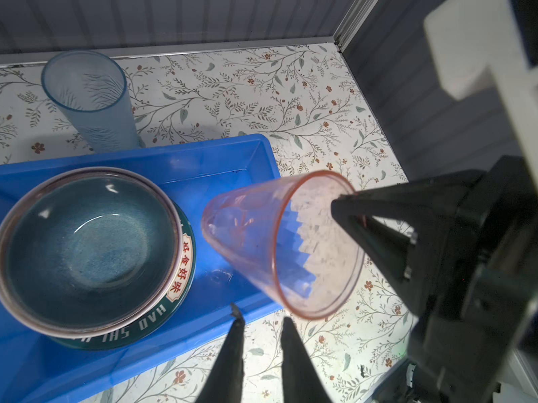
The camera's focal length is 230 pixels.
Centering the claw on the blue tumbler seen at x=82, y=79 means moving it 0.226 metres left and 0.089 metres up.
To be in line with the dark-blue bowl seen at x=84, y=262, the fingertips should slide 0.197 metres left.
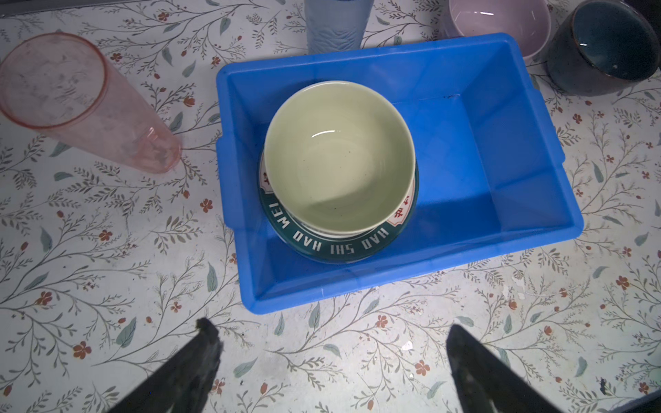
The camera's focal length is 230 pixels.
Centering the claw on the pink tumbler seen at x=97, y=126 means moving it 0.199 metres left and 0.055 metres up.
